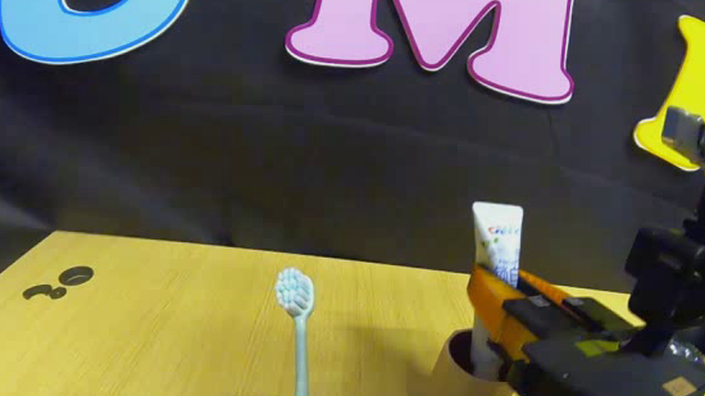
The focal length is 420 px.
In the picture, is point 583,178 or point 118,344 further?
point 583,178

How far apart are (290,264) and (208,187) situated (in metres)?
0.169

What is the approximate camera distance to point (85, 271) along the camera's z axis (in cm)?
48.2

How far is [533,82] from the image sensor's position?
1.576 ft

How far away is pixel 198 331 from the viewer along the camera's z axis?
1.315ft

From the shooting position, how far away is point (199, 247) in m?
0.589

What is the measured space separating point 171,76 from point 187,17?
0.087 meters

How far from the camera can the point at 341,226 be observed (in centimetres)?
58.1

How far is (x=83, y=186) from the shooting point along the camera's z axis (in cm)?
51.0

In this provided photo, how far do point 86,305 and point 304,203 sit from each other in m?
0.326

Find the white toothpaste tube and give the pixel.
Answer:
[495,247]

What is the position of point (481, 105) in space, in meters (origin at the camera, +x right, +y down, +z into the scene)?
(0.164, -0.140, 0.501)

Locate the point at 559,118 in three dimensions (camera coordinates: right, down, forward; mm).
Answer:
(279, -137, 504)

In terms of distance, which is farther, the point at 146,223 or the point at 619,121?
the point at 146,223

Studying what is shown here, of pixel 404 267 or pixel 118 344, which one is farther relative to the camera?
pixel 404 267

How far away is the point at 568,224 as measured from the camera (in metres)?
0.565

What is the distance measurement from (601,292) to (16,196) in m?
0.986

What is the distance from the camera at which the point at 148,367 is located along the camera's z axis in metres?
0.332
